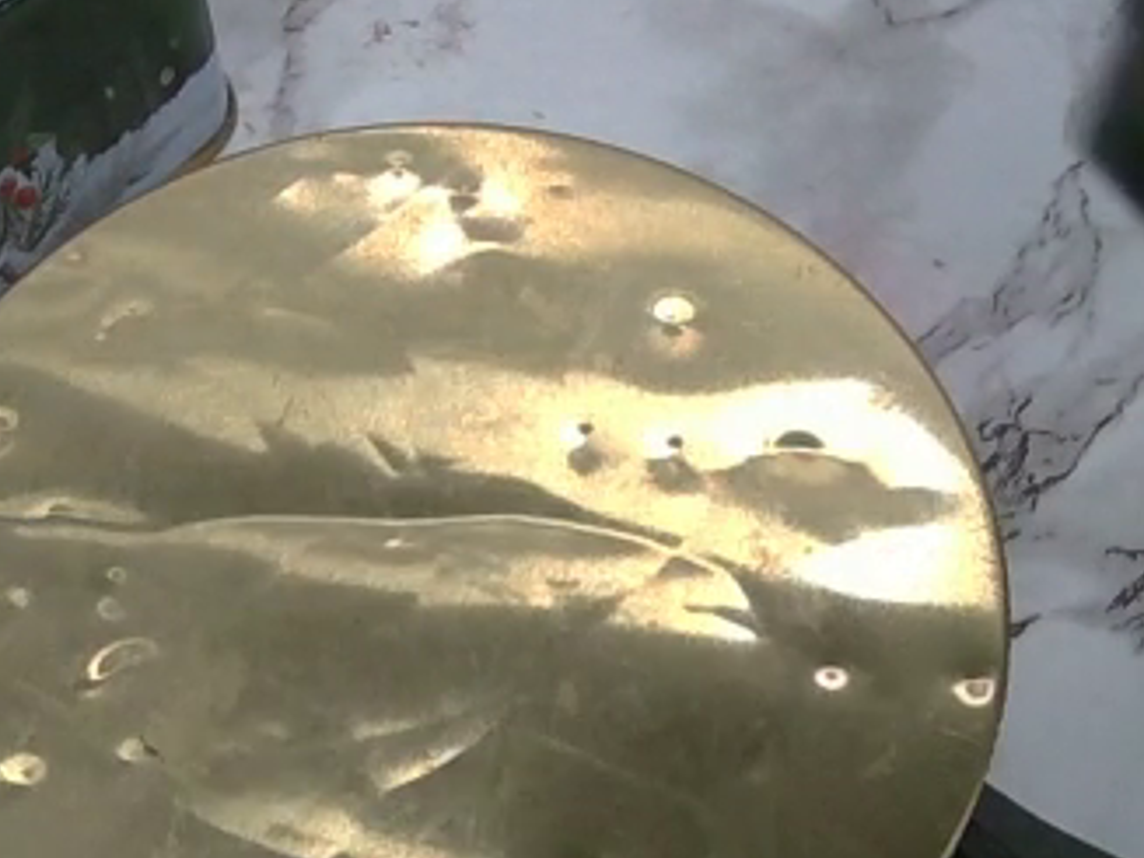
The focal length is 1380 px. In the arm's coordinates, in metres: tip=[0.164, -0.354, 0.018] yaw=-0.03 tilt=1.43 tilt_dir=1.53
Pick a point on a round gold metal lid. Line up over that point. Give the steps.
Round gold metal lid: at (428, 632)
Spot straight below the gripper: (453, 744)
Error right in the image ~ 0.001 m
Error up in the image ~ -0.018 m (measured in the arm's xy plane; from this camera angle, the point appears above the landing spot)
Image right, in the arm's axes = (cos(yaw), sin(yaw)) = (cos(-0.03), sin(-0.03)) = (1.000, -0.030)
Image up, in the arm's axes = (-sin(yaw), cos(yaw)) = (0.030, 1.000)
Move = error right * image right + error up * image up = 0.001 * (1.000, -0.030) + (-0.018) * (0.030, 1.000) = (0.000, -0.018) m
Target = tip + move = (0.164, -0.354) + (0.000, -0.018) = (0.164, -0.372) m
Distance to move = sqrt(0.000**2 + (-0.018)**2) = 0.018 m
Lined up before moving (within 0.02 m)? 0.018 < 0.02, so yes
